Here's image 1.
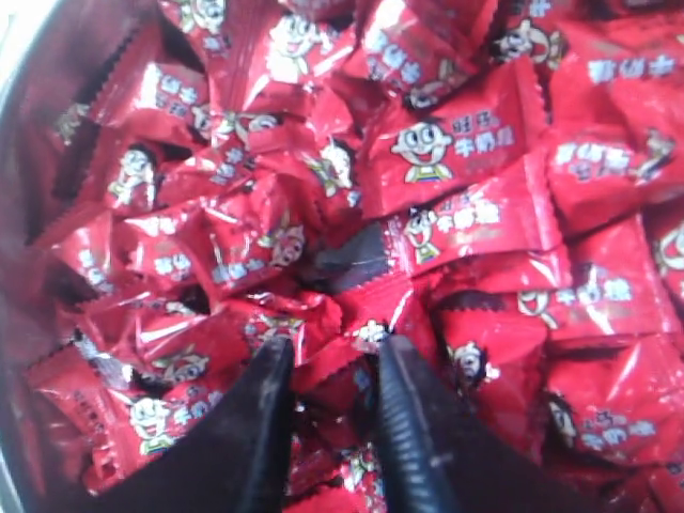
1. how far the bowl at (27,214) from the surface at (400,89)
Around 108mm.
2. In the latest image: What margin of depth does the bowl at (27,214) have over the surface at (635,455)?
Around 38mm.
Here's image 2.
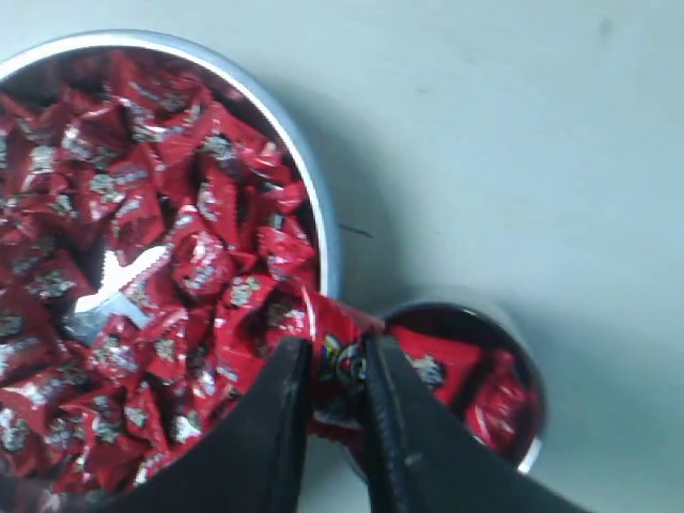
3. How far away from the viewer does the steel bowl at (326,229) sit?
Around 214mm.
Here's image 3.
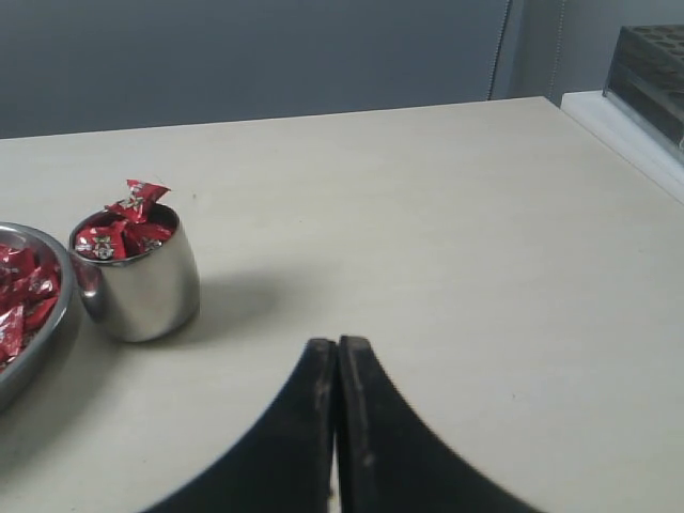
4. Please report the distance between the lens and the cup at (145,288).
Around 320mm.
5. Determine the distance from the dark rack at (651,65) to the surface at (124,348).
Around 597mm.
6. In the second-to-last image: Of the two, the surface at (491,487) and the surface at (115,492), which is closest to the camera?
The surface at (491,487).
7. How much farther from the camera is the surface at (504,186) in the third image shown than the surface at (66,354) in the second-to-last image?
258mm.
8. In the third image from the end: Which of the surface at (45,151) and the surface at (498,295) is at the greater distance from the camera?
The surface at (45,151).
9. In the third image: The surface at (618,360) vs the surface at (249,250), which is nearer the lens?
The surface at (618,360).
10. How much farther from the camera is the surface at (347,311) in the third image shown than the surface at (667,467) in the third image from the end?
274mm.
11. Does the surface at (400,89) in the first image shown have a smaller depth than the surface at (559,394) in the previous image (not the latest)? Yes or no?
Yes.
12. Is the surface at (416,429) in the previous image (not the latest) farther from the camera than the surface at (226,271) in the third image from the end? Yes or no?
No.
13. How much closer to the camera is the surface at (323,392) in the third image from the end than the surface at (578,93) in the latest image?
575mm.
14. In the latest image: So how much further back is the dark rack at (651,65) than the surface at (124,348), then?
Around 228mm.
